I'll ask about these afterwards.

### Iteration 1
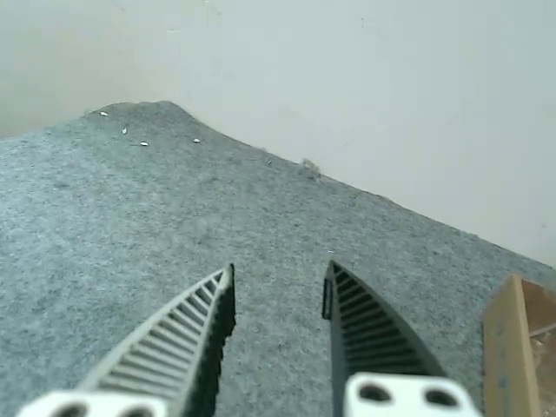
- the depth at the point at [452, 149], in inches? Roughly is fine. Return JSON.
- {"estimate_in": 17}
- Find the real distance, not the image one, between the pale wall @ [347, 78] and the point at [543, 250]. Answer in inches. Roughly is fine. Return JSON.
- {"estimate_in": 12}
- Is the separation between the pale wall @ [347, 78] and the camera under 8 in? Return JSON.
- {"estimate": false}
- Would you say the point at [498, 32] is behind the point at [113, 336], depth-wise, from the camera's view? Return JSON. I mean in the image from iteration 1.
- {"estimate": true}
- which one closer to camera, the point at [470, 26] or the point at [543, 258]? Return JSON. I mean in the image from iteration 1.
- {"estimate": "point at [470, 26]"}

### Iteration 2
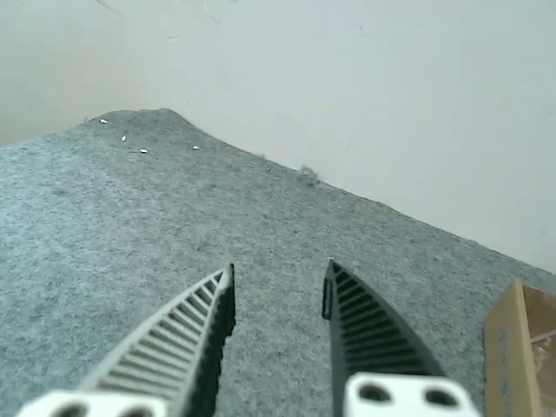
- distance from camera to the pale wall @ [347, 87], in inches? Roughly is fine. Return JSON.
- {"estimate_in": 20}
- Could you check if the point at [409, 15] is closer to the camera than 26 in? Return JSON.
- {"estimate": true}
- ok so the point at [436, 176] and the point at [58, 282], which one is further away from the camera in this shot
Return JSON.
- {"estimate": "point at [436, 176]"}
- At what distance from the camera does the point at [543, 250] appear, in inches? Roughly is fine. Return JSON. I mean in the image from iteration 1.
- {"estimate_in": 17}
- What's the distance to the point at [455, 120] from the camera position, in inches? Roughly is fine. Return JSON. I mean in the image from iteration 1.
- {"estimate_in": 17}
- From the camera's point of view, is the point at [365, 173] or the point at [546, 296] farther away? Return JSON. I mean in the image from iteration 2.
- {"estimate": "point at [365, 173]"}
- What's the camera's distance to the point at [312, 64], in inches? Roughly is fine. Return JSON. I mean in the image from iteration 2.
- {"estimate_in": 20}
